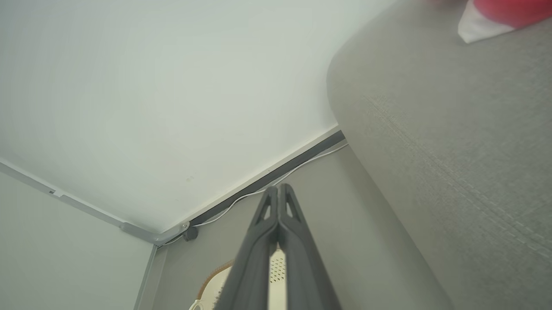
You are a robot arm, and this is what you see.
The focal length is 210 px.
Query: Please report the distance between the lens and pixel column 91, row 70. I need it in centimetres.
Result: 54.0 cm
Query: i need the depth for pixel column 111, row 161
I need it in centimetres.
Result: 73.1 cm
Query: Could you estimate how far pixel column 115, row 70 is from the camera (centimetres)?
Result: 54.9 cm
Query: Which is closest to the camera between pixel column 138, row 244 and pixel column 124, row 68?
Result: pixel column 124, row 68
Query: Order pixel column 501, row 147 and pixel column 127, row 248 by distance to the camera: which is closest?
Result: pixel column 501, row 147
